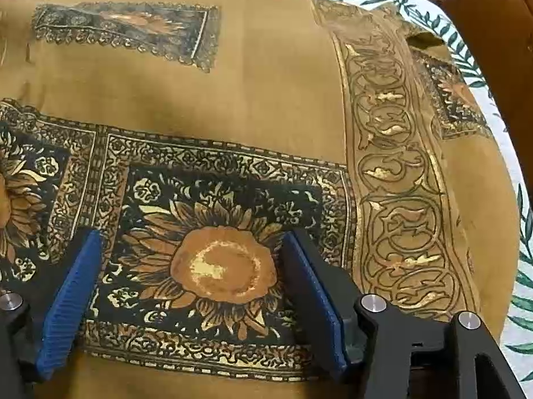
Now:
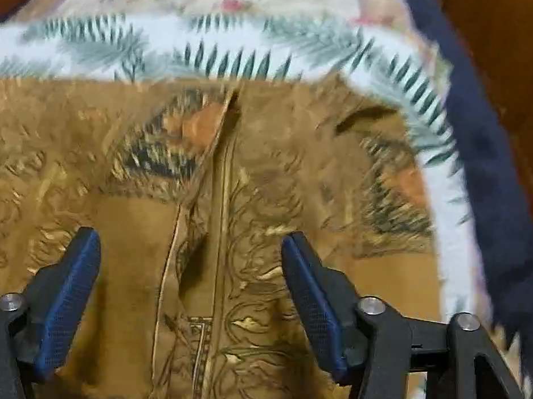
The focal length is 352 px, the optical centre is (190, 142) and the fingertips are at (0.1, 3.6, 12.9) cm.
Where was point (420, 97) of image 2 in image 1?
[453, 42]
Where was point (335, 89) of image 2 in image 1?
[393, 17]
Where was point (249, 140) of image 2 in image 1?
[342, 31]
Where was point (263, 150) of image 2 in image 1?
[360, 36]
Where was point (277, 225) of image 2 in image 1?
[386, 93]
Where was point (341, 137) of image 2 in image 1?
[409, 48]
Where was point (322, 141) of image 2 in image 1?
[402, 41]
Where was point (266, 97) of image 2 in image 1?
[338, 11]
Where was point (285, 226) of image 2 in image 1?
[393, 93]
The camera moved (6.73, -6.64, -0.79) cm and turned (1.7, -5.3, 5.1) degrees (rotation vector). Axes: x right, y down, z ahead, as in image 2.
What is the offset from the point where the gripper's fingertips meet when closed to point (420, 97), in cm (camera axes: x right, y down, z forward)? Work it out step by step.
Match in image 1: (453, 42)
Lens distortion: too large to triangulate
Depth ≈ 21.6 cm
Right of the camera ≈ 16.8 cm
Down from the camera ≈ -3.3 cm
From the fingertips = (right, down, depth) - fingertips = (16.8, -3.3, 21.6) - (0.1, 3.6, 12.9) = (16.7, -6.9, 8.7) cm
If I closed now, would that point be between the fingertips? no
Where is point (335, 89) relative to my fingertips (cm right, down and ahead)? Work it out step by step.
Match in image 1: (393, 17)
Lens distortion: too large to triangulate
Depth ≈ 21.6 cm
Right of the camera ≈ 9.6 cm
Down from the camera ≈ -3.5 cm
From the fingertips = (right, down, depth) - fingertips = (9.6, -3.5, 21.6) - (0.1, 3.6, 12.9) = (9.5, -7.1, 8.7) cm
If I closed now, would that point be between the fingertips? no
